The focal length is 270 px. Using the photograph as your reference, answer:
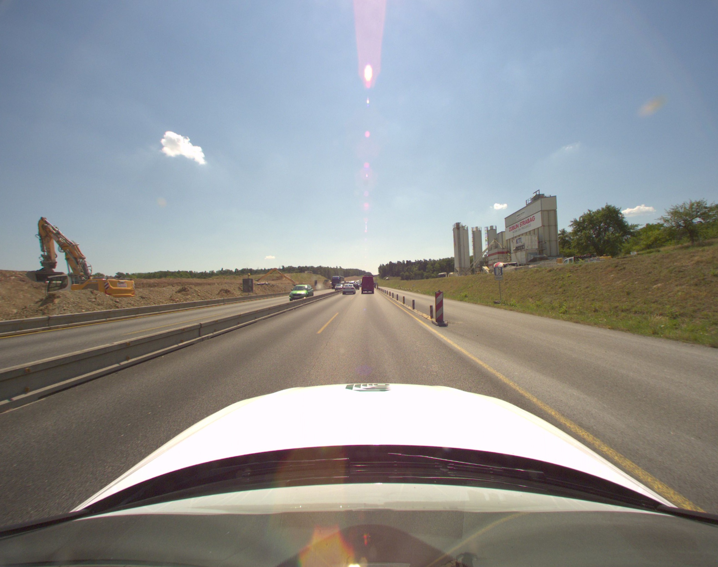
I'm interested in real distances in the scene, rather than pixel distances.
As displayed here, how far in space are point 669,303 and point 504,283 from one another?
15.2 metres

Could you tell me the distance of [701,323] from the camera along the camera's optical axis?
8.93 meters

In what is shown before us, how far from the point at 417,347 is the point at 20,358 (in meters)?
8.95

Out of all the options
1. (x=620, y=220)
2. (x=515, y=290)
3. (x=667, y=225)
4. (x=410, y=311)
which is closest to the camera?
(x=410, y=311)

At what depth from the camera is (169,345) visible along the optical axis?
629 cm

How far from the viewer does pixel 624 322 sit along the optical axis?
9.47 metres

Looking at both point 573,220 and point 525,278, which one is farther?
point 573,220

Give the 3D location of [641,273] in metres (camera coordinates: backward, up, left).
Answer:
(-13.72, 0.41, -14.15)

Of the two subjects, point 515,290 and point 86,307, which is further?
point 515,290

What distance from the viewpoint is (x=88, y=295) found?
680 inches

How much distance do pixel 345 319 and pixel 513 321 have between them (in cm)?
678

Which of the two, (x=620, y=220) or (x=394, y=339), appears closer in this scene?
(x=394, y=339)

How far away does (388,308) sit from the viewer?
16.9 metres

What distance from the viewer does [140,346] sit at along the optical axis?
5491 mm

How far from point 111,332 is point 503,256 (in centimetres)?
7224

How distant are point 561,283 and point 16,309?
80.6 feet

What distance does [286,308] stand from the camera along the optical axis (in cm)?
1545

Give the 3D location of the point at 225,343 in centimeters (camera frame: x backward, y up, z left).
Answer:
(-716, -163, 369)

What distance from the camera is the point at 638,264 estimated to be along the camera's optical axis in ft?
47.9

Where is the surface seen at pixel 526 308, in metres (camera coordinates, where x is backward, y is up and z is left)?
(-15.89, -1.56, -9.60)

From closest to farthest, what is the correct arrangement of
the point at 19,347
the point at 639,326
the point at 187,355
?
the point at 187,355 < the point at 19,347 < the point at 639,326

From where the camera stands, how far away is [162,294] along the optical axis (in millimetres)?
49391

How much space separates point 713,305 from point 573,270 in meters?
9.58
